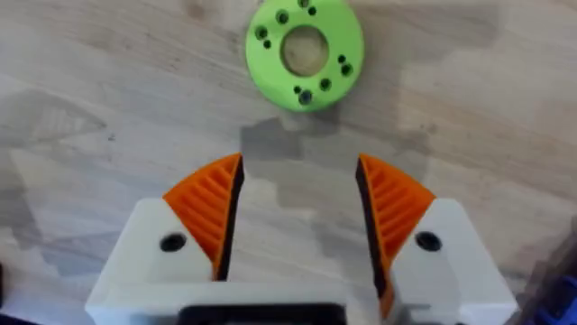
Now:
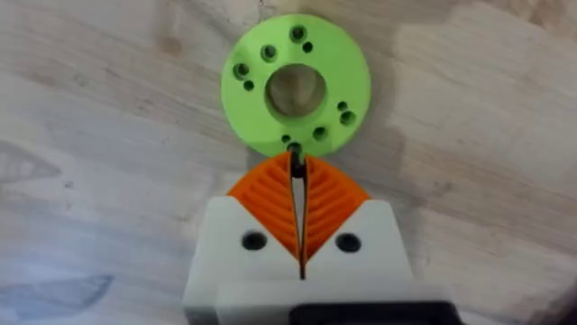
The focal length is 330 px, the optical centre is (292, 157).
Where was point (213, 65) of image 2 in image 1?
[230, 26]
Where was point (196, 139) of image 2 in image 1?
[215, 92]
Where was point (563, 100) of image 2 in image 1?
[523, 44]
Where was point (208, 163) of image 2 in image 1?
[226, 114]
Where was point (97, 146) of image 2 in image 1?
[136, 101]
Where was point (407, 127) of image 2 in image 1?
[391, 74]
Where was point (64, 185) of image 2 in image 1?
[108, 138]
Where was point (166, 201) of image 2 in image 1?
[190, 151]
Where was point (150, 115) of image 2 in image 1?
[179, 71]
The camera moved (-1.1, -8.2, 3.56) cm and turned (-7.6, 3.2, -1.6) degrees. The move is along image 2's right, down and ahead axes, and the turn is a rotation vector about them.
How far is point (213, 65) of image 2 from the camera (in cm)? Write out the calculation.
Same point in image 1: (230, 26)
Lens distortion: small
Without the rotation = (230, 26) rotated by (7.6, -3.2, 1.6) degrees = (211, -32)
Parallax in y = -32 - 65 = -97 px
Pixels from centre = -32 - 157 = -189 px
Depth = (focal length * move down - pixels from centre * move ahead) / parallax = (330 * (-8.2) - (-189) * 3.56) / (-97) = (-2706 - (-672.84)) / (-97) = -2033.16 / (-97) = 21.0 cm
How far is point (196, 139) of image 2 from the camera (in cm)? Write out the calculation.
Same point in image 1: (215, 92)
Lens distortion: small
Without the rotation = (215, 92) rotated by (7.6, -3.2, 1.6) degrees = (195, 41)
Parallax in y = 41 - 139 = -98 px
Pixels from centre = 41 - 157 = -116 px
Depth = (focal length * move down - pixels from centre * move ahead) / parallax = (330 * (-8.2) - (-116) * 3.56) / (-98) = (-2706 - (-412.96)) / (-98) = -2293.04 / (-98) = 23.4 cm
